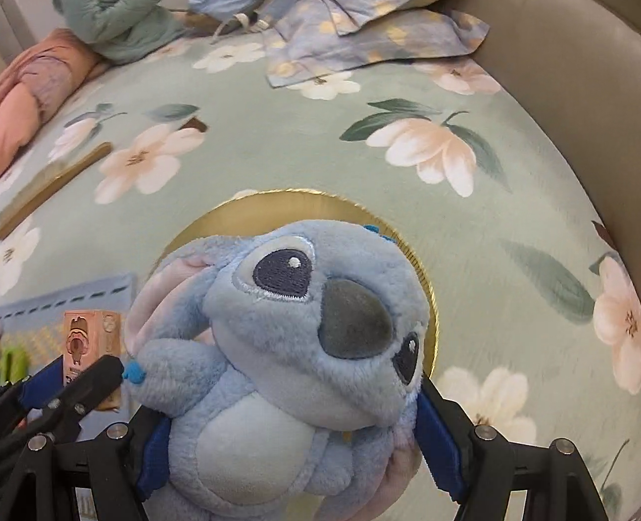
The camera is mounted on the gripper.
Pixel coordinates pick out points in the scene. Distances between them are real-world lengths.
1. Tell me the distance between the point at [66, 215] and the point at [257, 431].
Straight line: 52.5 cm.
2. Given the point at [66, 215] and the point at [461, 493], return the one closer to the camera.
The point at [461, 493], I think.
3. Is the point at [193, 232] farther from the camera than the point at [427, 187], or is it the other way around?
The point at [427, 187], by depth.
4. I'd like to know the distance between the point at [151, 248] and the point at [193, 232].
I'd say 11.6 cm.
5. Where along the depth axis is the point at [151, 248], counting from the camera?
33.8 cm from the camera.
